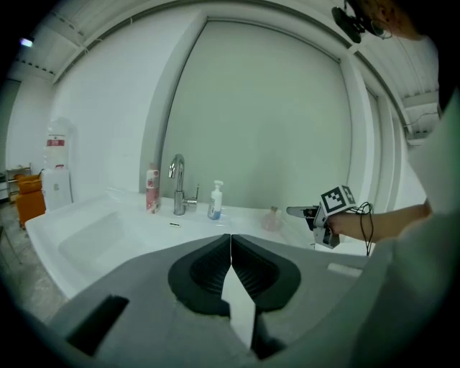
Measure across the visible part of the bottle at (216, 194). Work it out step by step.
True size ≈ 16.8 cm
Endpoints: (213, 219), (218, 180)
Size in pixels = √((218 − 213)² + (219 − 180)²) = 39 px
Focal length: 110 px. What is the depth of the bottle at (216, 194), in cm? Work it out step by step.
Distance from the camera = focal length × true size / size in pixels = 110 × 16.8 / 39 = 47.4 cm
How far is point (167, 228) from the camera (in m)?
0.40
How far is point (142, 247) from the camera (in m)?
0.34
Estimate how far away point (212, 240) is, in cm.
9.2
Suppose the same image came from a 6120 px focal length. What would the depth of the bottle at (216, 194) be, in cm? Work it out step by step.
Distance from the camera = focal length × true size / size in pixels = 6120 × 16.8 / 39 = 2636.3 cm
